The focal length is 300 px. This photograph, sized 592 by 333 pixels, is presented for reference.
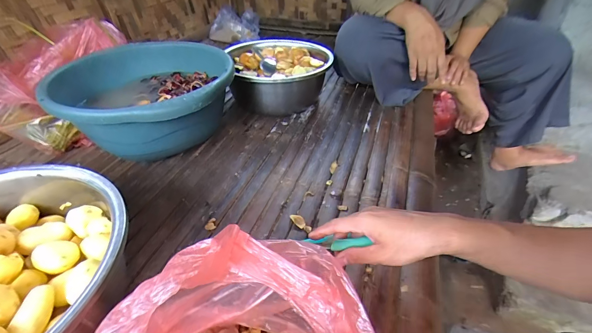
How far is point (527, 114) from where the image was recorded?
36.17 inches

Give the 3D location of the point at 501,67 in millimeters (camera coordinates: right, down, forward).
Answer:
(627, -303, 913)

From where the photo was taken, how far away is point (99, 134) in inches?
20.05

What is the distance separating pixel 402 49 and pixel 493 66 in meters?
0.374

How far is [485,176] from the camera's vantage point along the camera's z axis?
1.390 m

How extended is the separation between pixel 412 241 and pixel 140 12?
1.042 metres

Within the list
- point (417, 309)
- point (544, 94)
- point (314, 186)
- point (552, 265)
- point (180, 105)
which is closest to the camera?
point (552, 265)

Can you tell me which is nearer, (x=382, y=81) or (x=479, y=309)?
(x=382, y=81)

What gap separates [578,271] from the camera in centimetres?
30.6

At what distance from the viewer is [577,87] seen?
99.4cm

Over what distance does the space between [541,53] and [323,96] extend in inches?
24.28

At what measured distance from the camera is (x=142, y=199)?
52.6 centimetres

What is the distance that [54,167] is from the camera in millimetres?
394

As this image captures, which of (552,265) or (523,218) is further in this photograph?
(523,218)

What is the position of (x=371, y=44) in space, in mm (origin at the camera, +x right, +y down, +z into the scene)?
(182, -296, 727)

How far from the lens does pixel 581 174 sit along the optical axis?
991mm

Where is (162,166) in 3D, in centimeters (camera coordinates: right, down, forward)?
(-27.0, 0.1, 60.4)

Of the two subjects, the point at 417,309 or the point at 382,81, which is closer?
the point at 417,309

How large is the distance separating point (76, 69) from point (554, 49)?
1.184 meters

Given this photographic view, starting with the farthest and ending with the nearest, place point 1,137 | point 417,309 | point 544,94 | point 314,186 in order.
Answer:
point 544,94, point 1,137, point 314,186, point 417,309

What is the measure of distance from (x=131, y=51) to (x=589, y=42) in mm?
1446

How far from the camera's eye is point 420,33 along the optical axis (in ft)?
2.326

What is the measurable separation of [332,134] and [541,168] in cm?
82.7
